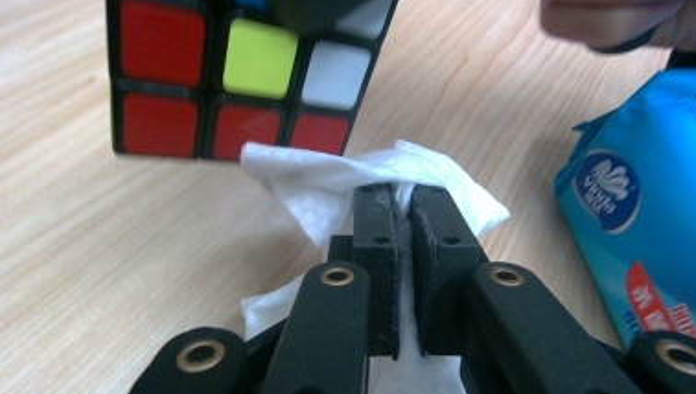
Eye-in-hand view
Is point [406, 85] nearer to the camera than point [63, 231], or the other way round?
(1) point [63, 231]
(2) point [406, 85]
(1) point [63, 231]
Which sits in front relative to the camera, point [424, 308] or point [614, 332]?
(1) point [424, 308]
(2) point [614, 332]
(1) point [424, 308]
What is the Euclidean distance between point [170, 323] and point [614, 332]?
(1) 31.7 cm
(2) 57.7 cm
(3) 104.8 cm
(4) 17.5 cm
(4) 17.5 cm
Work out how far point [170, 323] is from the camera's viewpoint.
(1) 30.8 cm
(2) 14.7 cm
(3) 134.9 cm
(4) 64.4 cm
(2) 14.7 cm
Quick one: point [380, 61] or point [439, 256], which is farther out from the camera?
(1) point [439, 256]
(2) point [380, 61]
(2) point [380, 61]
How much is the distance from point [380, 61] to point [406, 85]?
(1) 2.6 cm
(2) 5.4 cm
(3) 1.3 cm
(1) 2.6 cm
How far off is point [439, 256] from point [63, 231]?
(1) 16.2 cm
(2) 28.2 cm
(1) 16.2 cm
